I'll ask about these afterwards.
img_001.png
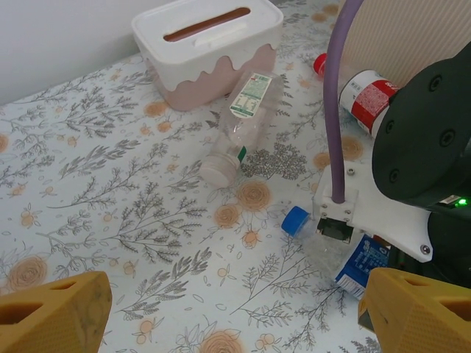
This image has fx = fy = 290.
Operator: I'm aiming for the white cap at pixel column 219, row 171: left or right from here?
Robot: left
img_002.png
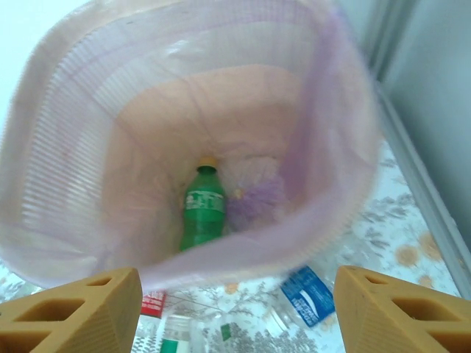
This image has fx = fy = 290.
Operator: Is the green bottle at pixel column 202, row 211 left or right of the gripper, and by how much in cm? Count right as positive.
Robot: -4.8
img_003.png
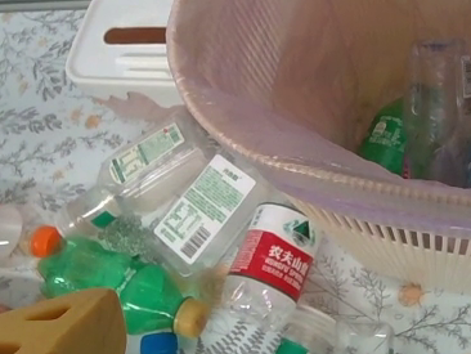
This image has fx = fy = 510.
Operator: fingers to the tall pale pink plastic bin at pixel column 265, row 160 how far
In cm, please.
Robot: 8.2
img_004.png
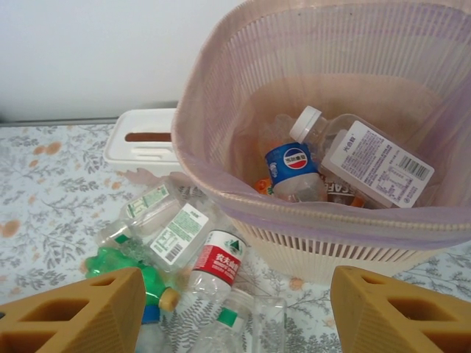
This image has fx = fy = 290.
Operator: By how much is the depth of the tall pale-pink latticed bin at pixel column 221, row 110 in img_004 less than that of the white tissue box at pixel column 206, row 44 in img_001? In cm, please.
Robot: 5.5
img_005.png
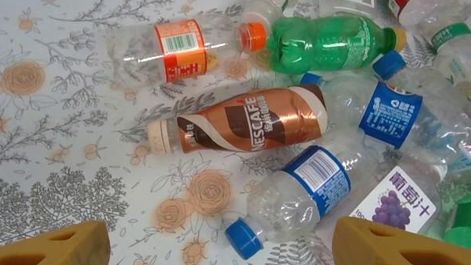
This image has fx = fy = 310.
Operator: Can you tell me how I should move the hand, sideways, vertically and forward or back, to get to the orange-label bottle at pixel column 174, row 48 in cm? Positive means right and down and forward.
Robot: (-4.1, -0.8, 21.8)
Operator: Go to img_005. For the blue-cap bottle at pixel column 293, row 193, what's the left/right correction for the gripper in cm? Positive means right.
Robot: 6.2
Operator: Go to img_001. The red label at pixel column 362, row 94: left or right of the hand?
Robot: right
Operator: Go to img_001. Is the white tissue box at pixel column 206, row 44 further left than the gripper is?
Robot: Yes
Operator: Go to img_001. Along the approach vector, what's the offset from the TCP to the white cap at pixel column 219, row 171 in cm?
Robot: 22.6
